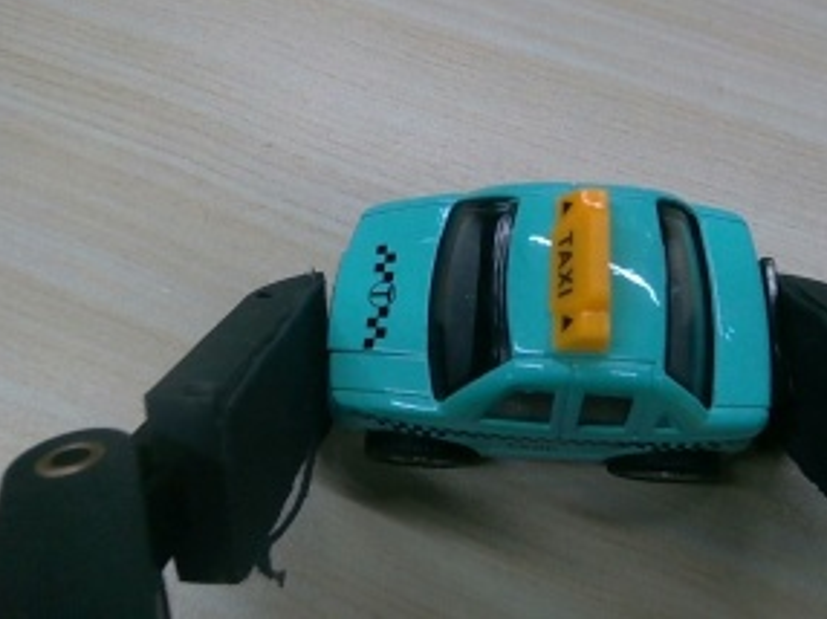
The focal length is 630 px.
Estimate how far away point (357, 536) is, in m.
0.097
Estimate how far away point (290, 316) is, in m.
0.075
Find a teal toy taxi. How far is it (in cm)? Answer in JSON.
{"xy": [547, 325], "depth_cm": 7.0}
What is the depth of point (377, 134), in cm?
12.6
